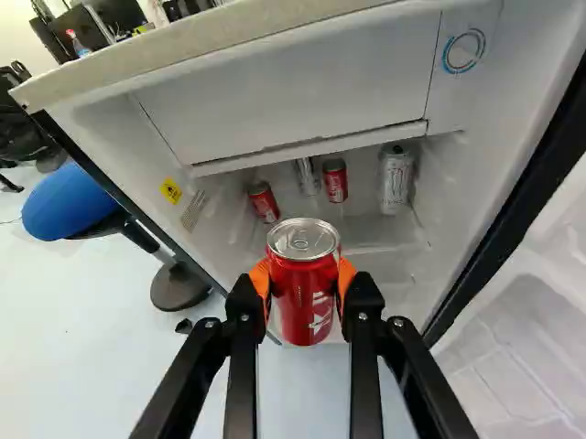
What's the range from the camera to point <335, 408> in mm? No need to be exact. Leave out the unit.
610
What distance separates the open fridge at <294, 91> from the camera in mm? No need to be exact. Leave out the unit.
235
Next: depth of point <309, 187> minus depth of the red can at <305, 306>. Give it in mm. No need to be exact. Leave out the unit.
414
distance from point <309, 187> to point <335, 408> in mm? No need to be exact. Leave out the unit.
622
How far does point <380, 94> lie from the point of view of this shot in mm? No need to be exact. Leave out the unit.
239
Looking at this photo, what's the depth of point <95, 337> in mm? No need to be exact. Leave out the unit.
938
distance from camera to point <369, 113> in mm? No need to be exact. Leave out the unit.
256
